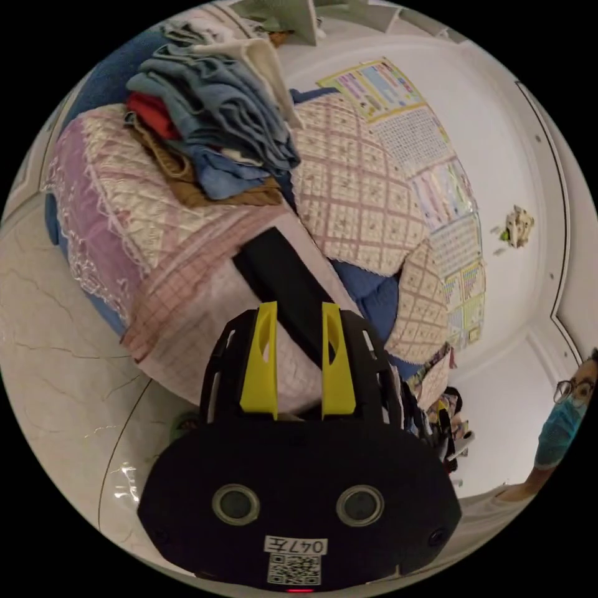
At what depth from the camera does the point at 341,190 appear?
2.677 feet

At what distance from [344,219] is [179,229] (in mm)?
845

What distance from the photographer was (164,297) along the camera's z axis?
22.2cm

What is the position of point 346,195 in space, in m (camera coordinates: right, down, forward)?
(0.251, -0.585, 0.832)

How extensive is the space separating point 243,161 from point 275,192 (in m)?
0.286

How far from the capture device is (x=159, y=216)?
22.9 cm

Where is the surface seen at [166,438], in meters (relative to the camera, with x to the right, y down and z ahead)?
(-0.601, 0.601, 0.507)

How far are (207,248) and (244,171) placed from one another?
0.929 feet

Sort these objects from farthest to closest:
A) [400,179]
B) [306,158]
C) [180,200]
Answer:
1. [400,179]
2. [306,158]
3. [180,200]

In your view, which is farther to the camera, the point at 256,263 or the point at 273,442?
the point at 256,263

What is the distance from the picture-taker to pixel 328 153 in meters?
0.729

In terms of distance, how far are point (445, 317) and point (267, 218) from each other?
1.768 meters

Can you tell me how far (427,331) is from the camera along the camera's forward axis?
1382 mm

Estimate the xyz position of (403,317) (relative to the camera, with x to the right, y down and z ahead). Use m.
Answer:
(0.817, 0.104, 1.253)

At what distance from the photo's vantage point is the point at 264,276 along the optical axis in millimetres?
382

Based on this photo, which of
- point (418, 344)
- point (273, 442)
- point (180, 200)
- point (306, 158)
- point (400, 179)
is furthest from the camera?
point (418, 344)

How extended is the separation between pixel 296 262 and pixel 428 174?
1.649m

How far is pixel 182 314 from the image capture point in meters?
0.237

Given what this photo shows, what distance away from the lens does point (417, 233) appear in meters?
1.036

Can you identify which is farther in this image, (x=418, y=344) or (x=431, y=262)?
(x=418, y=344)

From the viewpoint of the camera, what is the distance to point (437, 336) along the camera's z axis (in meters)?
1.466

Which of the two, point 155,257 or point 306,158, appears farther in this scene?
point 306,158

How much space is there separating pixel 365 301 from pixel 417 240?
23.62 inches
